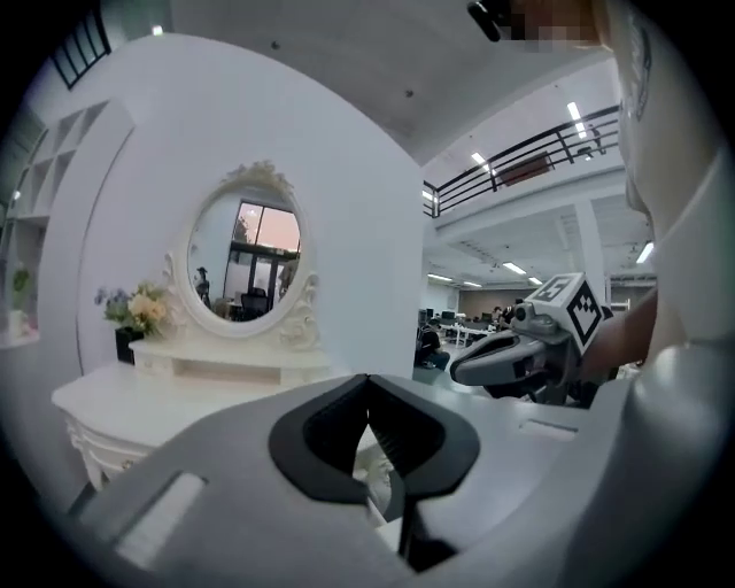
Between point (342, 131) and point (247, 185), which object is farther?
point (342, 131)

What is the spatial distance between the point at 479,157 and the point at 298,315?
589.6 centimetres

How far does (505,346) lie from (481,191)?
3704 millimetres

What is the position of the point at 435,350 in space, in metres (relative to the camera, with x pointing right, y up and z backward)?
(1.392, -1.245, -3.326)

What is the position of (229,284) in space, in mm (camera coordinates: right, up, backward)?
(-595, 27, -625)

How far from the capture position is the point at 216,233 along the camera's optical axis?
0.596m

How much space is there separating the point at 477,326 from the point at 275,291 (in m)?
6.705

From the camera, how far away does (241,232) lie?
651 mm

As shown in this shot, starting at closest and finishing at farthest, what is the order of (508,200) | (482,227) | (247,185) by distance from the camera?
(247,185) → (508,200) → (482,227)

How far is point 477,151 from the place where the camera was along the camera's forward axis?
11.406 feet

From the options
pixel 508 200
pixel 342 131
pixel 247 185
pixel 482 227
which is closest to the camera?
pixel 247 185

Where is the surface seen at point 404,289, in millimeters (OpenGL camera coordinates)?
(221, 4, -1029)

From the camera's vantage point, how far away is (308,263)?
73.6 centimetres

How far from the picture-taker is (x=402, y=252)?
1029 mm

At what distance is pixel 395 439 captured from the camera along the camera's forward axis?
0.075 meters

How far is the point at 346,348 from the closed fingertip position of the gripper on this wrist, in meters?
0.782

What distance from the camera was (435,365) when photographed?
3122mm

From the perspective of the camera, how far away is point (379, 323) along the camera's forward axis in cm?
93.9

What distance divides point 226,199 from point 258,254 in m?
0.311

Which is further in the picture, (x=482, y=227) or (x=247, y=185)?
(x=482, y=227)

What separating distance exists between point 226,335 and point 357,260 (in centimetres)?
69.1

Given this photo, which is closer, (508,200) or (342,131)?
(342,131)

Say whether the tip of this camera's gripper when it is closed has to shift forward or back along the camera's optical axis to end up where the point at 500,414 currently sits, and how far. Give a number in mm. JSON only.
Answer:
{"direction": "back", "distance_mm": 63}

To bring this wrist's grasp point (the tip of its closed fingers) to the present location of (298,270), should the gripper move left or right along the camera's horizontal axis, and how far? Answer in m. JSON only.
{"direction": "left", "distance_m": 0.311}

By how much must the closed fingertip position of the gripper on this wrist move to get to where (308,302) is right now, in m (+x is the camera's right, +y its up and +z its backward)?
(-0.273, 0.000, -0.631)

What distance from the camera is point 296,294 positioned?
2.310 ft

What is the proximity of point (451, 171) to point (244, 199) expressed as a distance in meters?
5.722
